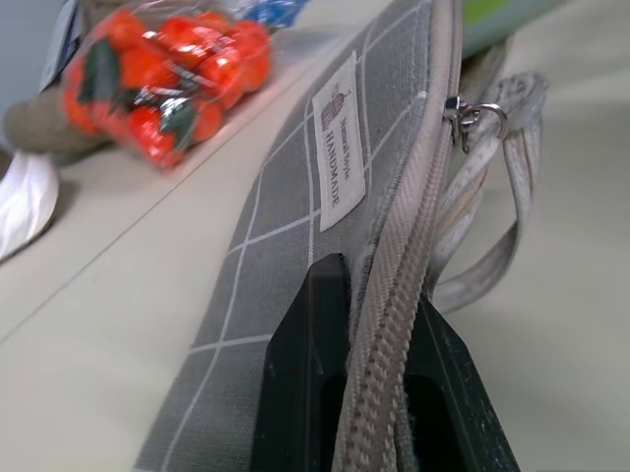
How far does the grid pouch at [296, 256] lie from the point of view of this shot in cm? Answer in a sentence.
The grid pouch at [296, 256] sits about 11.8 cm away.
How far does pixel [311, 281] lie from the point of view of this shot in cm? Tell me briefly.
Around 7.5 cm.
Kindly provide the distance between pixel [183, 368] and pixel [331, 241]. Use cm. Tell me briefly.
7.1 cm or so.
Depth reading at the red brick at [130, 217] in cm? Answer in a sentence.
I can't answer that: there isn't a red brick in the photo.
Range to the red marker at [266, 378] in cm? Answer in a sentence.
No red marker in view, so I can't say.
